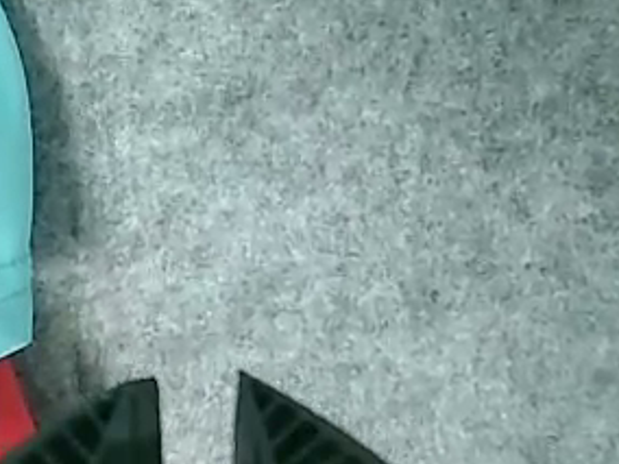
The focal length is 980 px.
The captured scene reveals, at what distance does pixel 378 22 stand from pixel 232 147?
0.145ft

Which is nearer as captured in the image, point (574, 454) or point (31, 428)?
point (31, 428)

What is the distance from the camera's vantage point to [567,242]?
0.242m

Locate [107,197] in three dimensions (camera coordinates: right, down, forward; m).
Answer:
(-0.049, -0.008, 0.235)

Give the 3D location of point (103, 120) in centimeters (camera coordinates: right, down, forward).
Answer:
(-4.9, -2.7, 23.1)

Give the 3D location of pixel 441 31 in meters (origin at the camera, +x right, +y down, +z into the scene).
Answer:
(0.030, -0.046, 0.231)

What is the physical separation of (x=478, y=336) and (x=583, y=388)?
0.094 ft

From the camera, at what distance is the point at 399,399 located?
0.807 feet

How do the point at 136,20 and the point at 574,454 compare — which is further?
the point at 574,454

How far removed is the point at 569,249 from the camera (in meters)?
0.242

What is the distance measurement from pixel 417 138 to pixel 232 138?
4.4cm

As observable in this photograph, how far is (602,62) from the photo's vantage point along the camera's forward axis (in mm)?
234

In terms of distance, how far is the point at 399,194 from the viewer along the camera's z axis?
0.778 ft

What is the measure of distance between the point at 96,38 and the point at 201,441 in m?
0.103

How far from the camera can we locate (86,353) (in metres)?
0.243

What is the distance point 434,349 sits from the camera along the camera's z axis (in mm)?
245

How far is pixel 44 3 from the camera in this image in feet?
0.739

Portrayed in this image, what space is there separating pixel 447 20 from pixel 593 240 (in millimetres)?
63

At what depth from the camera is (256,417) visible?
0.124 metres
